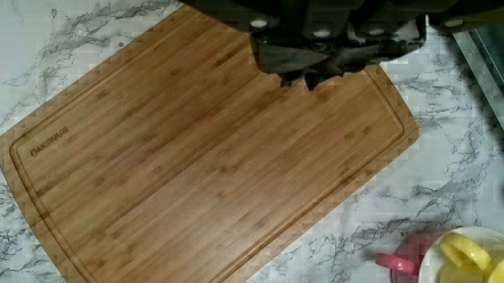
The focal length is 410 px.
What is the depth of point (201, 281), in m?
0.441
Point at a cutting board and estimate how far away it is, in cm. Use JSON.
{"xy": [206, 173], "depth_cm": 45.8}
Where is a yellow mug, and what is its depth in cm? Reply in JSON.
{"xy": [466, 279], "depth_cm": 32.9}
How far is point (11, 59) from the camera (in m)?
0.498
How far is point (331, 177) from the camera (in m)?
0.460
